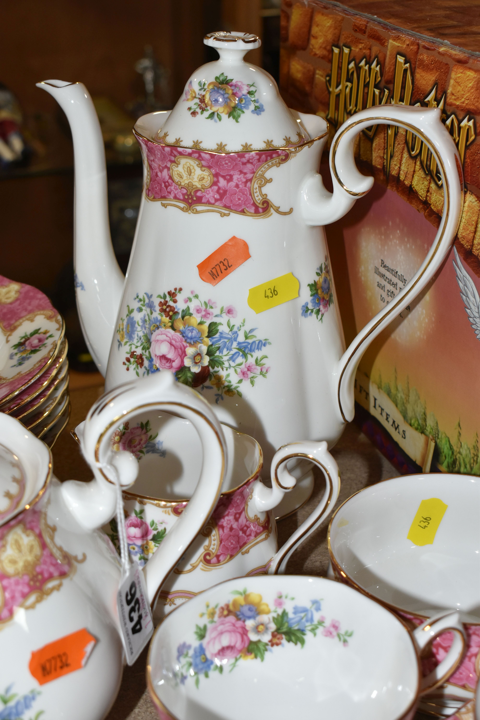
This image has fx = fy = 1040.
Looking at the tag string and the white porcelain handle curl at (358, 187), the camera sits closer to the tag string.
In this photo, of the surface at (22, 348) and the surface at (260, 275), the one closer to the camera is the surface at (260, 275).
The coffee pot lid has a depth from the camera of 53 cm.
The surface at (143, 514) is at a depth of 49 cm.
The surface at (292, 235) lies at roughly 54 cm from the camera.
